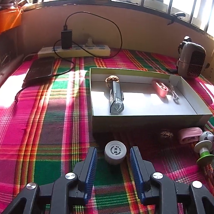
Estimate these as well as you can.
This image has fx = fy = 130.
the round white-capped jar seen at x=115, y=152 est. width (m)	0.027
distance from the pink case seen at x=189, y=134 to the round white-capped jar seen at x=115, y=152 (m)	0.126
